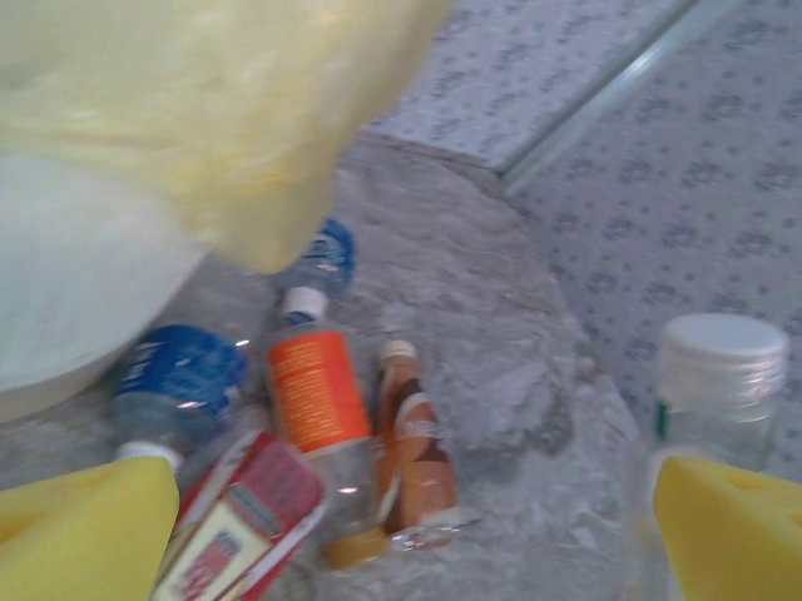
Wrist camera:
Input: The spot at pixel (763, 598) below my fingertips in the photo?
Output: Yes.
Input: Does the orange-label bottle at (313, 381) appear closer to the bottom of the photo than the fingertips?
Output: No.
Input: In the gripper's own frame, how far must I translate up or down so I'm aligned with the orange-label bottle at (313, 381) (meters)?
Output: Go 0.114 meters down.
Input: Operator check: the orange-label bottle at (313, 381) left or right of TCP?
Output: The answer is left.
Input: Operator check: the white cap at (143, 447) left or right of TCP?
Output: The answer is left.
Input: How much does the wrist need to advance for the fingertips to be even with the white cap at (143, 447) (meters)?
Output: About 0.125 meters.
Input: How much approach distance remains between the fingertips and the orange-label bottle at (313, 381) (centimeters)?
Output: About 19.9 centimeters, forward only.
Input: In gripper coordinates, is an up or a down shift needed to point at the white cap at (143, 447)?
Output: It's down.
